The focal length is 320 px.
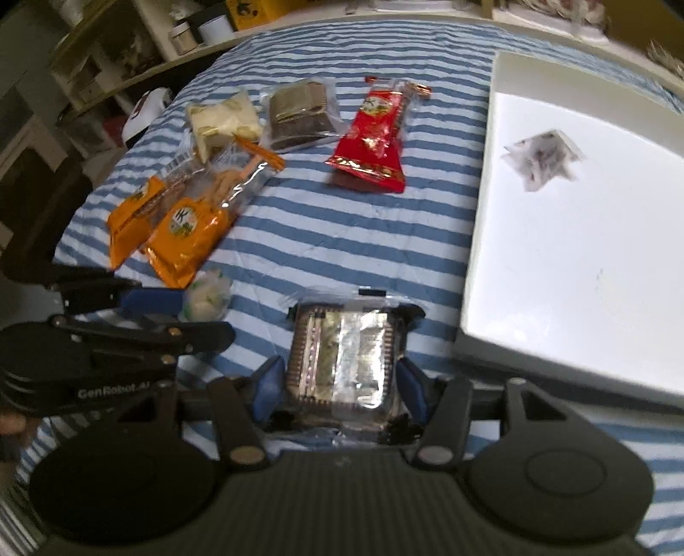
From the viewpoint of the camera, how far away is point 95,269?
16.6 centimetres

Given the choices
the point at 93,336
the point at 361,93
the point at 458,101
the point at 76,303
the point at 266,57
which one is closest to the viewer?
the point at 93,336

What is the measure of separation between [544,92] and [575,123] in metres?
0.043

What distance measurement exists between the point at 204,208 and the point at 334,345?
156mm

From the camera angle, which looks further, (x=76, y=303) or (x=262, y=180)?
(x=262, y=180)

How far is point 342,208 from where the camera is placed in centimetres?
22.6

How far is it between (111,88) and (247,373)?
1112 millimetres

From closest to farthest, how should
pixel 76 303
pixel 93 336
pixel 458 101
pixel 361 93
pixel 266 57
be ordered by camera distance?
1. pixel 93 336
2. pixel 76 303
3. pixel 458 101
4. pixel 361 93
5. pixel 266 57

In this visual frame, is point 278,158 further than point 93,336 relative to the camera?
Yes

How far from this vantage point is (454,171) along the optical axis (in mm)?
219

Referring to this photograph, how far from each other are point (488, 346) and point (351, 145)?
165mm

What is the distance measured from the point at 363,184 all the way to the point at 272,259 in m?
0.088

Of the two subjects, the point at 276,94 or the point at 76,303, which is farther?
the point at 276,94

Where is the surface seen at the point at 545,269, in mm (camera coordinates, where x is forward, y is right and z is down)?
(176, 132, -14)

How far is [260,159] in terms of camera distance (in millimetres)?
225

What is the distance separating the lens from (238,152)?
9.28 inches

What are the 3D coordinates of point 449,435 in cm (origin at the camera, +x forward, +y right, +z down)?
(6.3, 2.4, 3.2)

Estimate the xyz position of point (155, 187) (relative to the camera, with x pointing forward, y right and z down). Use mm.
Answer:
(240, -168, -93)

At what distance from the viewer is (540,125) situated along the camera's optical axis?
0.716 feet

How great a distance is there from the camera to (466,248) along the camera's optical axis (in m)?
0.197

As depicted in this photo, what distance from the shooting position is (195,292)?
0.199m

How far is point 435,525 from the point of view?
0.038 m

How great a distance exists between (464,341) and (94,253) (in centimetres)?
33.2
